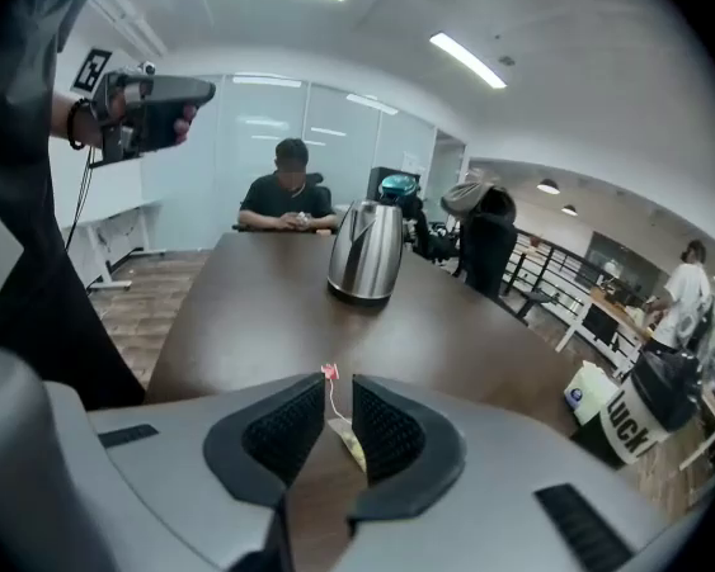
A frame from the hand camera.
Of the point at (x=419, y=302) and the bag @ (x=349, y=438), the more remote from the camera is the point at (x=419, y=302).
The photo places the point at (x=470, y=301) at a depth of 0.526 m.
Between the point at (x=384, y=312) and the point at (x=172, y=298), the one lying at greater depth is the point at (x=172, y=298).
